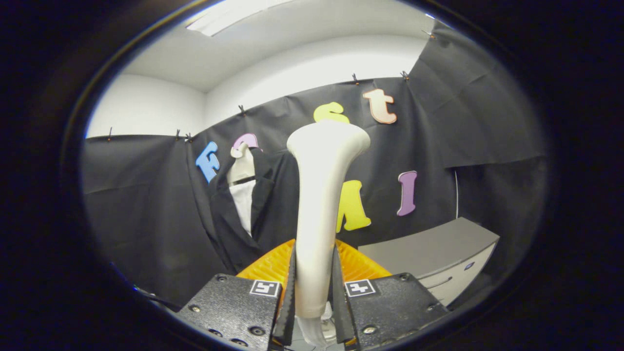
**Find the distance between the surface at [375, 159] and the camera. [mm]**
Somewhere near 791 millimeters.

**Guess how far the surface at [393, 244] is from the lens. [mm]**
Its depth is about 496 millimeters.

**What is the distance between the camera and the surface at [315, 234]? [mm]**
I'd say 113 millimeters.

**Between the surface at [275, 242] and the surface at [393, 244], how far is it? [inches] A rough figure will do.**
The distance is about 17 inches.

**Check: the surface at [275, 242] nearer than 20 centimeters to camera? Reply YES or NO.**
NO

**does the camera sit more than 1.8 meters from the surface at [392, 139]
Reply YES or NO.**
NO

